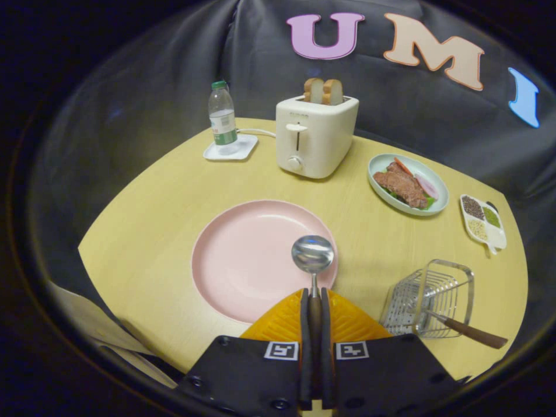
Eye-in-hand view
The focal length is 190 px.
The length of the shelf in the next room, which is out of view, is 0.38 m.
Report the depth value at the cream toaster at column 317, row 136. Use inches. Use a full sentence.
Relative to the camera, the cream toaster at column 317, row 136 sits at a depth of 11.9 in.

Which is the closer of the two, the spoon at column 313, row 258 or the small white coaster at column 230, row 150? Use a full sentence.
When the spoon at column 313, row 258 and the small white coaster at column 230, row 150 are compared by distance to the camera, the closer is the spoon.

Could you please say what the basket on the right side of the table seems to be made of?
It seems to be made of metal wire.

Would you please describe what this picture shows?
A gripper holds a metal spoon over a light wooden table set with a pink plate, a toaster with bread, a bottle, a dish of food, a divided tray and a wire basket, with colourful letters on the dark backdrop behind.

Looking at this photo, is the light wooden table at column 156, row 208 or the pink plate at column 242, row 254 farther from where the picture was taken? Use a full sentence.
Checking the light wooden table at column 156, row 208 against the pink plate at column 242, row 254, the farther from the camera turns out to be the light wooden table.

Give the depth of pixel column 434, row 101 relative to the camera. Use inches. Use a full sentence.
The picture puts pixel column 434, row 101 at a depth of 13.7 in.

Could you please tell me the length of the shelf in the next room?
The shelf in the next room is 0.38 m long.

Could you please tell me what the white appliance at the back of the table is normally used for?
It is normally used for toasting slices of bread.

